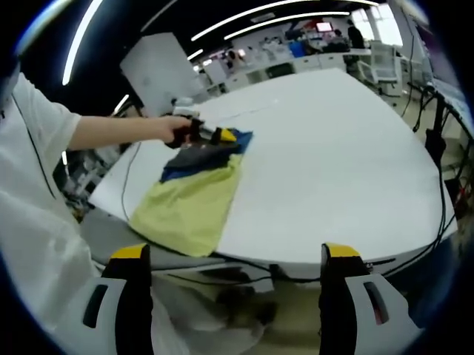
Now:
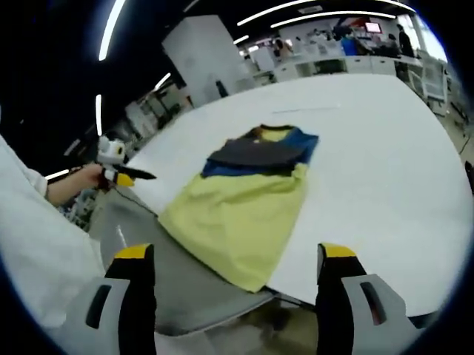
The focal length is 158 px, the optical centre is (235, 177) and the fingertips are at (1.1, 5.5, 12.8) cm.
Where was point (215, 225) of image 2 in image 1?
[173, 215]
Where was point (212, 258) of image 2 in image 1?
[172, 241]
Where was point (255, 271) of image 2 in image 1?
[204, 240]
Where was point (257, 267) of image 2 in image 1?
[206, 237]
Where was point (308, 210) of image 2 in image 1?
[242, 188]
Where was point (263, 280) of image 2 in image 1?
[211, 247]
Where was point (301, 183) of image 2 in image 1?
[235, 170]
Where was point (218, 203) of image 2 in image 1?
[173, 199]
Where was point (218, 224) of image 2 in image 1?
[175, 214]
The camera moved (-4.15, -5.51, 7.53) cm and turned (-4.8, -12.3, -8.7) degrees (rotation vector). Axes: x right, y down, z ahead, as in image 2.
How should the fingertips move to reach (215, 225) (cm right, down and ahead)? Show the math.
Match in image 1: (173, 215)
Lens distortion: small
Corrected for the turn = (173, 215) rotated by (4.8, 12.3, 8.7) degrees = (206, 193)
Shift in y = 193 − 225 = -32 px
Pixels from centre = 193 − 177 = 16 px
Depth = (focal length × move down − pixels from centre × move ahead) ÷ shift = (158 × (-5.51) − 16 × 7.53) ÷ (-32) = (-870.58 − 120.48) ÷ (-32) = -991.06 ÷ (-32) = 31.0 cm
Right of the camera ≈ -3.9 cm
Down from the camera ≈ 9.7 cm
From the fingertips = (right, down, depth) − fingertips = (-3.9, 9.7, 31.0) − (1.1, 5.5, 12.8) = (-5.0, 4.2, 18.2) cm
Between the fingers? no
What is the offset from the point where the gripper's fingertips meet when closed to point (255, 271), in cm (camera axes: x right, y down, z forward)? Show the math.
Match in image 1: (204, 240)
Lens distortion: too large to triangulate
Estimated depth ≈ 20.8 cm
Right of the camera ≈ 3.1 cm
Down from the camera ≈ 14.2 cm
From the fingertips = (right, down, depth) − fingertips = (3.1, 14.2, 20.8) − (1.1, 5.5, 12.8) = (2.0, 8.7, 8.0) cm
Between the fingers? no
